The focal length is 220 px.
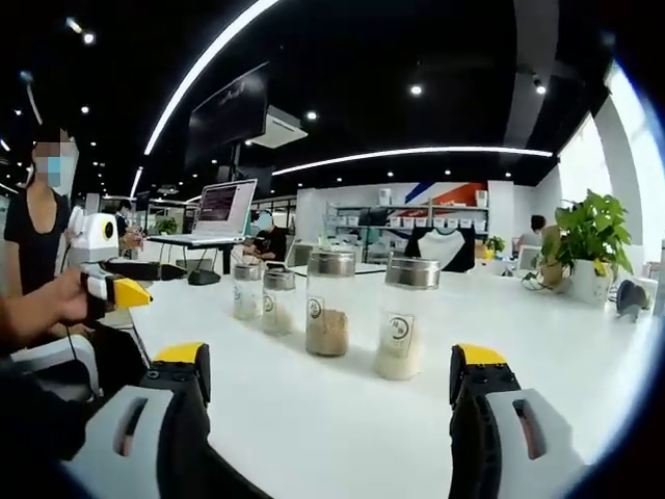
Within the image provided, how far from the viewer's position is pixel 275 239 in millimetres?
2559

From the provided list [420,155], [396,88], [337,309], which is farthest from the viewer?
[420,155]

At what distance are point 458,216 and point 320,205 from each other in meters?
3.569

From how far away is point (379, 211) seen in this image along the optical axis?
3.983 metres

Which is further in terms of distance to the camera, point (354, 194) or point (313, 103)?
point (354, 194)

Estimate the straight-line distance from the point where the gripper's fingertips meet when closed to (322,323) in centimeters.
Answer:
10.4

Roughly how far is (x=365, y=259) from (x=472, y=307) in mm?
3737

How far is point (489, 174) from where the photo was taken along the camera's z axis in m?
3.903

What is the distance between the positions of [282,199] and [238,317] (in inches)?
231.46

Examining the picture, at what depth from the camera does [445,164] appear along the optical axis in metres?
4.415

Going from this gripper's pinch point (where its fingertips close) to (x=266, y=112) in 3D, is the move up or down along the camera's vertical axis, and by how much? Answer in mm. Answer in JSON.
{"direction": "up", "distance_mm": 536}

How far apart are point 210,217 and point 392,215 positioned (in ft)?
16.239

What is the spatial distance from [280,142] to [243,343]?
12.237 feet

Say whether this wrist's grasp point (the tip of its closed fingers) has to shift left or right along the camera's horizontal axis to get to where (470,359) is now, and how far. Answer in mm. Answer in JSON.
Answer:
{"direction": "right", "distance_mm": 55}

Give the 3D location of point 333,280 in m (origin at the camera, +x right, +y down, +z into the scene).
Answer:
(0.003, 0.032, 0.226)

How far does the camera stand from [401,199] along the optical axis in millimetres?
5275

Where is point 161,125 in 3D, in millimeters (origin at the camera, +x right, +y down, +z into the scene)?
(-2582, -1896, 2188)

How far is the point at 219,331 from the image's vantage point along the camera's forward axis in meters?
0.266

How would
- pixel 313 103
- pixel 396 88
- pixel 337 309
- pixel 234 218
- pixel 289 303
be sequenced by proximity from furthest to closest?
pixel 313 103 → pixel 396 88 → pixel 234 218 → pixel 289 303 → pixel 337 309

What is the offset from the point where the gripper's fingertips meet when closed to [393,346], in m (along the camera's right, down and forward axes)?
(0.047, 0.035, 0.056)

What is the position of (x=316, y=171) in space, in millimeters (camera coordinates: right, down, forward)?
(-364, -2012, 5395)

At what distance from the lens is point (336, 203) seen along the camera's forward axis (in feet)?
18.977

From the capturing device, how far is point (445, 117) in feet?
8.839

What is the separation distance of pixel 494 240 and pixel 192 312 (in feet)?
10.914

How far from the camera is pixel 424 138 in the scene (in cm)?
352.3

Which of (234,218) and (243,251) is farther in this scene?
(243,251)

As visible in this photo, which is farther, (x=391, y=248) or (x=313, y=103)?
(x=391, y=248)
